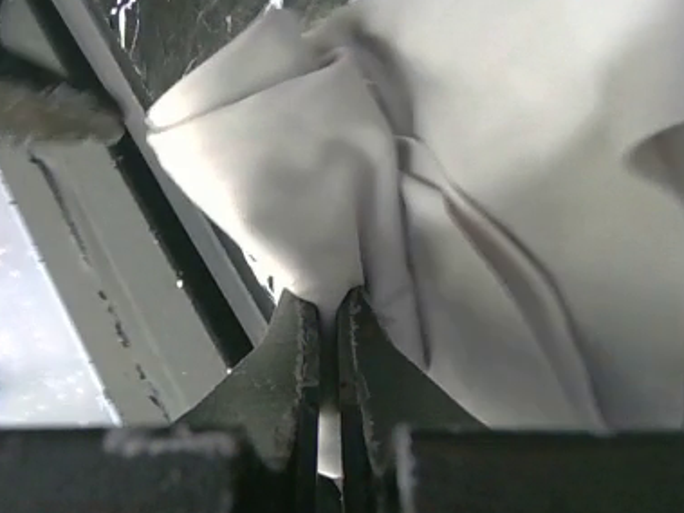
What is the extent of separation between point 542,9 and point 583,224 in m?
0.033

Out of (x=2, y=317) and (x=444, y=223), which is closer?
(x=444, y=223)

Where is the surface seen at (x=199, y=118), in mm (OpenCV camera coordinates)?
(-25, -24, 121)

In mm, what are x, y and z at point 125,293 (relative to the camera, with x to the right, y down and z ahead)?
(-84, 14, 275)

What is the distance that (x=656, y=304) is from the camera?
0.336 ft

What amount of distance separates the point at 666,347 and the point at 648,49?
0.148 ft

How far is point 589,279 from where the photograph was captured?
112 mm

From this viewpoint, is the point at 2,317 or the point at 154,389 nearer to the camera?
the point at 154,389

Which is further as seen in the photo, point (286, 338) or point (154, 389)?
point (154, 389)

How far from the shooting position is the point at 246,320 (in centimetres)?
22.8

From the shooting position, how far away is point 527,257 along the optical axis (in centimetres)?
12.1

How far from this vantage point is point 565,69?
100 mm

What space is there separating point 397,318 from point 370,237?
0.018 meters

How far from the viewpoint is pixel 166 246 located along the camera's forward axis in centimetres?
24.2

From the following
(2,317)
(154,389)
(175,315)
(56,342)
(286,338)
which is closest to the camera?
(286,338)

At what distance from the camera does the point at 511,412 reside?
0.433 feet

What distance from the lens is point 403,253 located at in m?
0.138

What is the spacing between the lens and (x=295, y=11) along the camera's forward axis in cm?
15.2

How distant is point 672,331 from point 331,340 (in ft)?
0.165

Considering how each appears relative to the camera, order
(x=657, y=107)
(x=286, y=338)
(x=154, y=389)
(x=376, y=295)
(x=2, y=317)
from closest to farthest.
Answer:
1. (x=657, y=107)
2. (x=286, y=338)
3. (x=376, y=295)
4. (x=154, y=389)
5. (x=2, y=317)

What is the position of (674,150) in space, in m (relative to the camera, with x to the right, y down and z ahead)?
(0.042, -0.013, 0.088)

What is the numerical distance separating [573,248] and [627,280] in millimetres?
10

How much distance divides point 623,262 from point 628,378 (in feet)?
0.064
